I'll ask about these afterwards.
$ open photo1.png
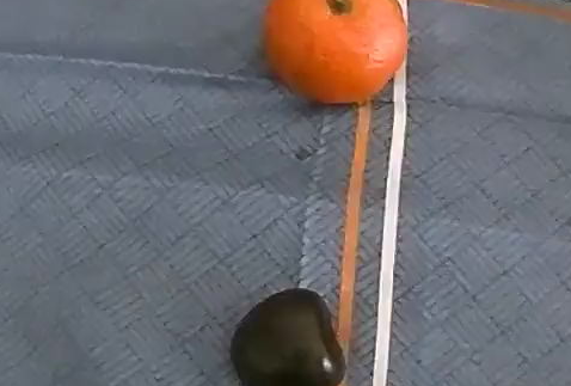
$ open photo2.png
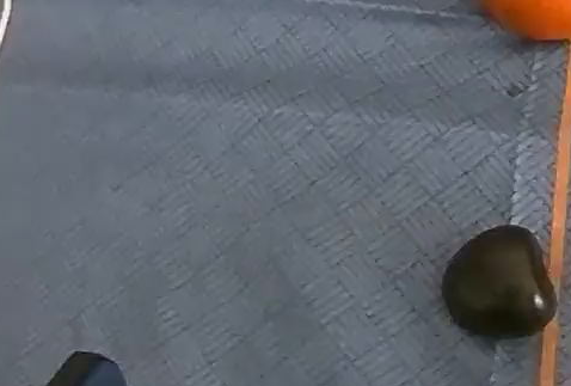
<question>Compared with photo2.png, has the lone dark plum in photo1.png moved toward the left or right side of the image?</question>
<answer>Left</answer>
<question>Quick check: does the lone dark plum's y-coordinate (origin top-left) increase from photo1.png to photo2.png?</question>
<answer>No</answer>
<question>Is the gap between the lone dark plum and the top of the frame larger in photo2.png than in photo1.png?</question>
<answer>No</answer>
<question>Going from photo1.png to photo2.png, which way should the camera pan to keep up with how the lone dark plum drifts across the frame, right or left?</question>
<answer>Right</answer>
